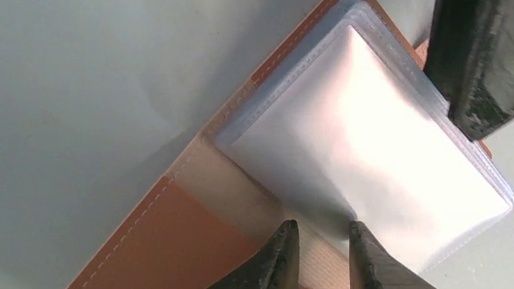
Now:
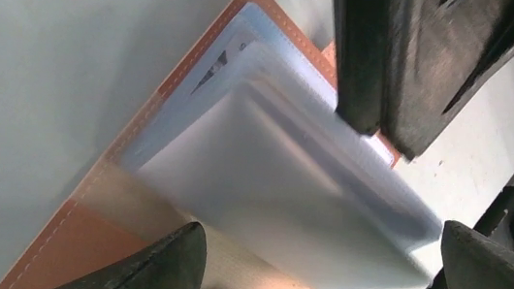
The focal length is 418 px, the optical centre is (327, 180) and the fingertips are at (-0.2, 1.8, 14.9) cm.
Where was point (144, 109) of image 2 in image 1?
[236, 94]
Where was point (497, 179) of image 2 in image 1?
out of view
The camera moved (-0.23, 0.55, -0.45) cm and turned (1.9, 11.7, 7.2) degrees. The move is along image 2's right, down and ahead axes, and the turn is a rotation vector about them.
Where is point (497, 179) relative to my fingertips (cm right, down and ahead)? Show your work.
Same point in image 1: out of view, so can't triangulate
Depth: about 29.5 cm
Right of the camera = (x - centre x) * depth / focal length = (497 - 327) * 29.5 / 418 = 12.0 cm
Down from the camera = (y - centre y) * depth / focal length = (179 - 180) * 29.5 / 418 = -0.1 cm
Offset = (right, down, depth) - fingertips = (12.0, -0.1, 29.5) - (-0.2, 1.8, 14.9) = (12.2, -1.9, 14.6) cm
If I closed now, would that point be between the fingertips? no
